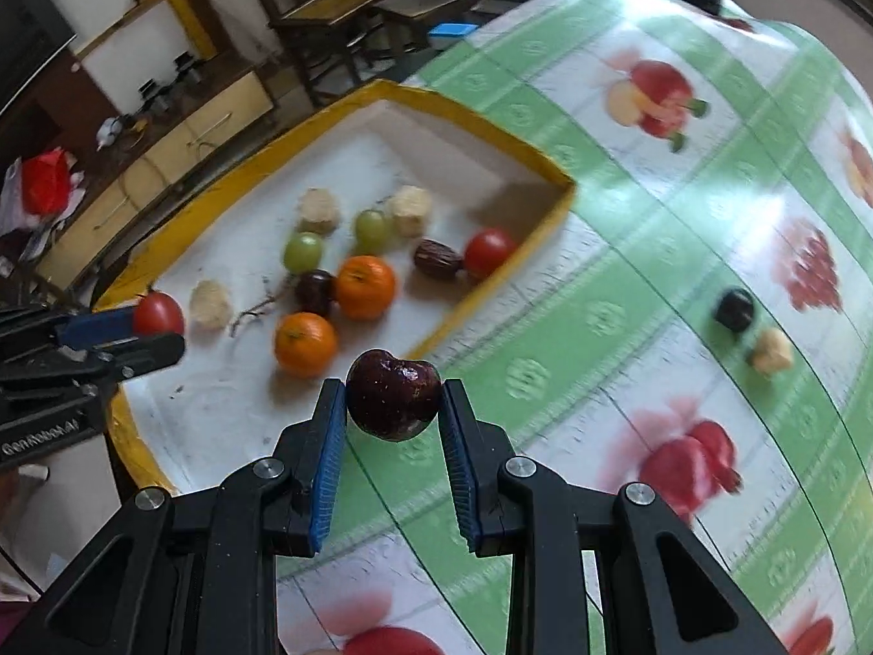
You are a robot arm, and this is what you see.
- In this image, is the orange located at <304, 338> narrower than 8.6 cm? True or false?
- True
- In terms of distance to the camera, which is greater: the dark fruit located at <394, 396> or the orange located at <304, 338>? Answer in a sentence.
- Comparing the orange located at <304, 338> and the dark fruit located at <394, 396>, the more distant object is the orange.
